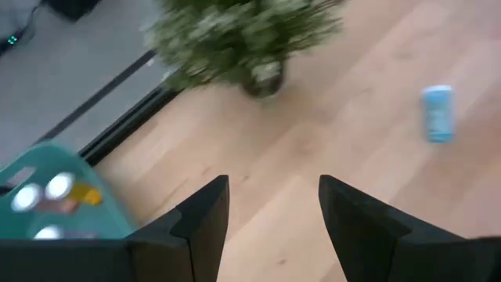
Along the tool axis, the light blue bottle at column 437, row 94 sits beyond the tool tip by 19.3 cm.
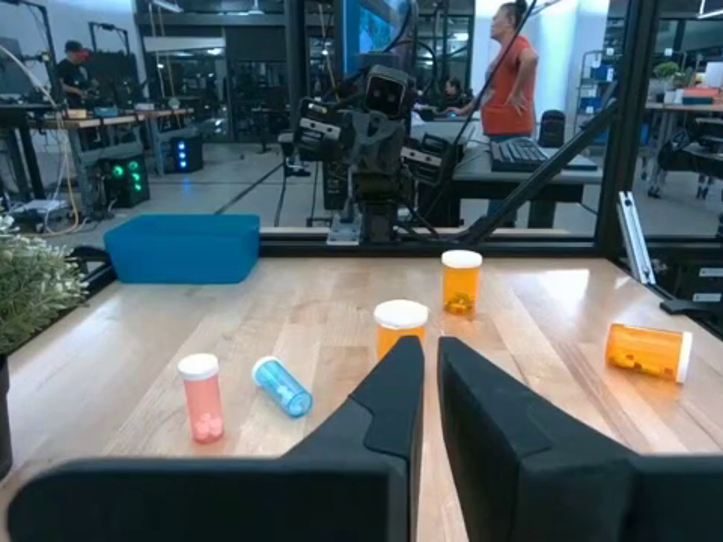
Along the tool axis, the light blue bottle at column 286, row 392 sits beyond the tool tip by 23.5 cm.
